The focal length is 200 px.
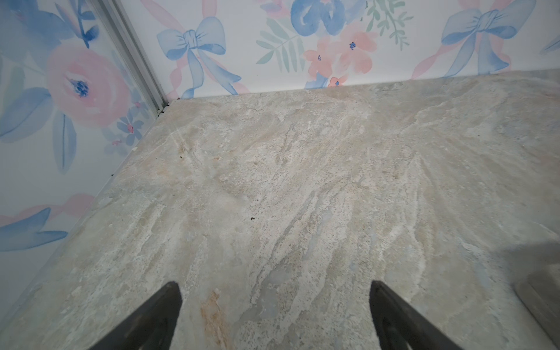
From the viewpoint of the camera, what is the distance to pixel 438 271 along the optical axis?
0.565ft

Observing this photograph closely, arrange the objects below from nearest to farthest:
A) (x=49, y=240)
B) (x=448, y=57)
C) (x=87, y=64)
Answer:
(x=49, y=240)
(x=87, y=64)
(x=448, y=57)

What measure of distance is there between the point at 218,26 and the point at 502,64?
589 mm

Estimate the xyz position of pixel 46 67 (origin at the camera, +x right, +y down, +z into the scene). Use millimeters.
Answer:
(-325, -148, 278)

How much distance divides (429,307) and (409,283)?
0.02 m

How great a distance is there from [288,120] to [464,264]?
283mm

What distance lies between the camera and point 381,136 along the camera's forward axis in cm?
29.8

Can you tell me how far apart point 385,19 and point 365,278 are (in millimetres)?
431

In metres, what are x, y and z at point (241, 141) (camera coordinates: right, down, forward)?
(-0.058, -0.056, 0.324)

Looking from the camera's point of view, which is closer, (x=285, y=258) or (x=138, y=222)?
(x=285, y=258)

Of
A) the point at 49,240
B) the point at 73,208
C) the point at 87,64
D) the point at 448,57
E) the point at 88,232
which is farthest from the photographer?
the point at 448,57

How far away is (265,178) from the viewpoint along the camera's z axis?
26.7 cm

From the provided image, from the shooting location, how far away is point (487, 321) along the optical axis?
14.7 centimetres

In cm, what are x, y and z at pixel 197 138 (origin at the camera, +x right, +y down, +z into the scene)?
(-13.7, -6.6, 34.4)

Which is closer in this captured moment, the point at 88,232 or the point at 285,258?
the point at 285,258

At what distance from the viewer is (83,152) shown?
1.051 ft

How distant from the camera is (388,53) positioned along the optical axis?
1.331ft

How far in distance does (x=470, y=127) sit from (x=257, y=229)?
1.121 ft

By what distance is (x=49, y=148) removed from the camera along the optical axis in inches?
10.87

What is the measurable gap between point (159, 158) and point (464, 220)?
1.326 ft

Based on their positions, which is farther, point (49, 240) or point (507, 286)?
point (49, 240)

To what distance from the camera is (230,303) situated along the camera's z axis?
0.568 feet

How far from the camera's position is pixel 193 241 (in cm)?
21.6
